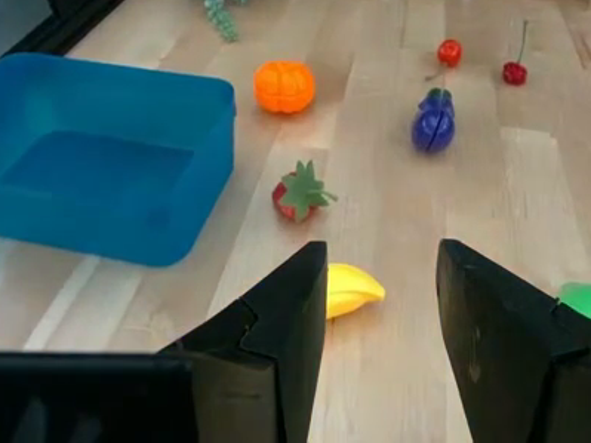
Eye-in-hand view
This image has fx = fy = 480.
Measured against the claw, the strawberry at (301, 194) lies left.
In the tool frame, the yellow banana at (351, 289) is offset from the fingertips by 0.5 cm left, 9.1 cm down and 13.1 cm forward.
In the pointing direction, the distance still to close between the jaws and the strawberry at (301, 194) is 20.0 cm.
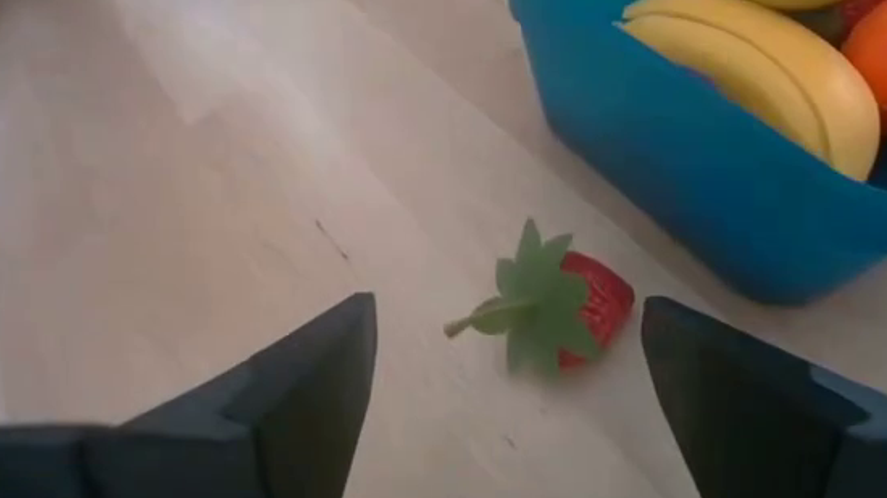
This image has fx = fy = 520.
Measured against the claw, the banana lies right.
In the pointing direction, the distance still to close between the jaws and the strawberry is 2.2 cm.
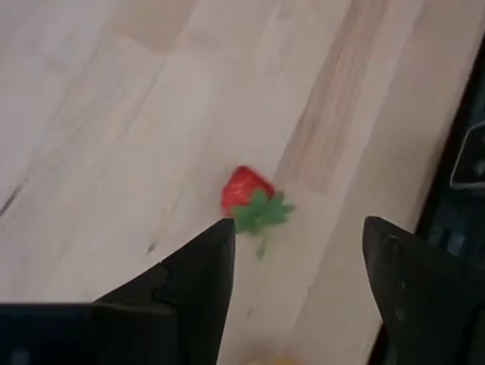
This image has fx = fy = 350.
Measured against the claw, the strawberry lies left.
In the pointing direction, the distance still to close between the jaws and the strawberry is 6.5 cm.
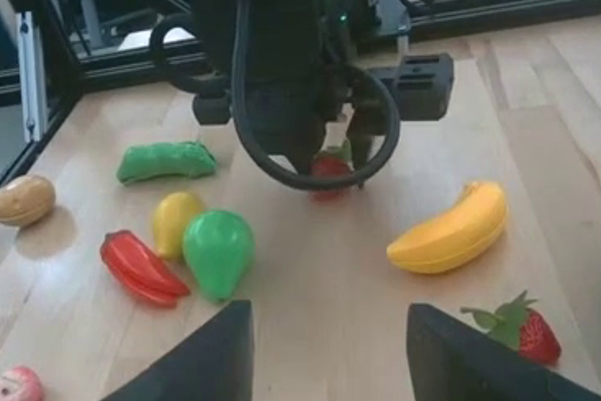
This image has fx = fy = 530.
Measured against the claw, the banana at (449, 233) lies right.
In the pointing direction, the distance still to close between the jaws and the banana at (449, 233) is 22.0 cm.
